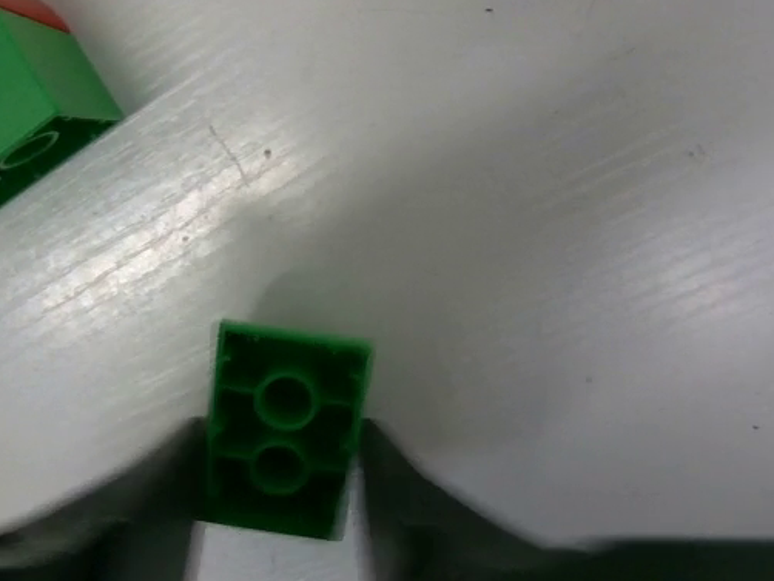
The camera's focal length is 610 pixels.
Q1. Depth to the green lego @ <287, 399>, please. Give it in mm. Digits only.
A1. 128

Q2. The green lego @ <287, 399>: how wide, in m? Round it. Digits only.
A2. 0.03

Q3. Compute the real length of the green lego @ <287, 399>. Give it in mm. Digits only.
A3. 44

